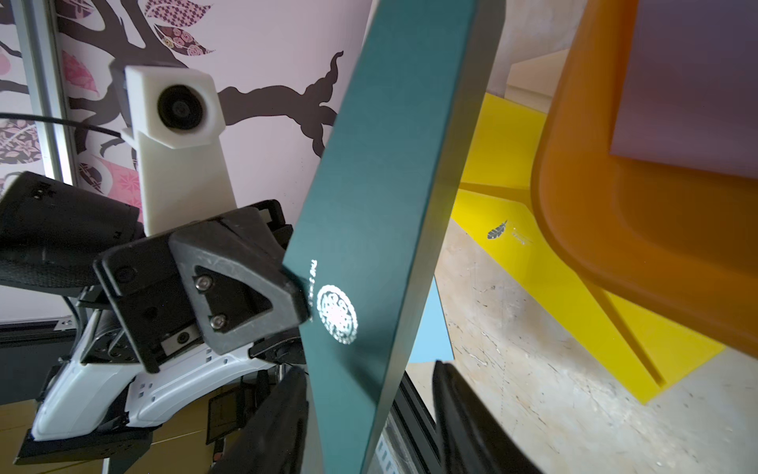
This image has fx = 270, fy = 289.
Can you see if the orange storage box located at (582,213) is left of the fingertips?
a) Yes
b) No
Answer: b
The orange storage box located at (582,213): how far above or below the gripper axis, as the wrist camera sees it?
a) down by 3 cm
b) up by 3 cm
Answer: b
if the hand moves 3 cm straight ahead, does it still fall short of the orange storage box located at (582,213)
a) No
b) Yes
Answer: b
